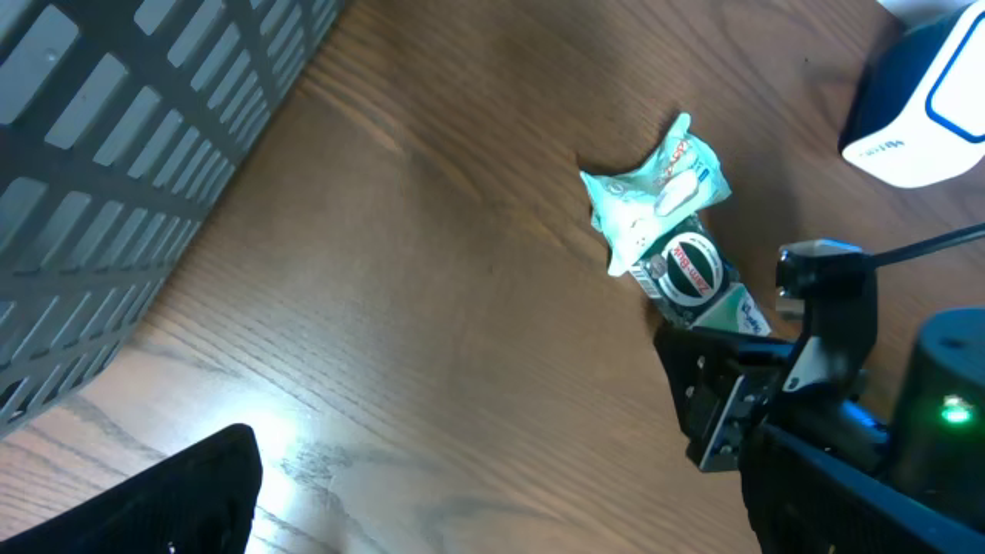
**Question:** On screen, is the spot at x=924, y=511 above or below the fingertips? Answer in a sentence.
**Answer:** The spot at x=924, y=511 appears below the fingertips in the image.

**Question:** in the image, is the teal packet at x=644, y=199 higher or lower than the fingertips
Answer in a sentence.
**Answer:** The teal packet at x=644, y=199 is higher in the image.

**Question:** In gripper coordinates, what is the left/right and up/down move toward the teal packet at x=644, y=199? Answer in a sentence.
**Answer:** The sideways and vertical offset from the gripper's axis to the teal packet at x=644, y=199 is 10.3 centimeters right and 3.2 centimeters down.

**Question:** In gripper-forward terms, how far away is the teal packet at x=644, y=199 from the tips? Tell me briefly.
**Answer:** Estimated 26.9 centimeters.

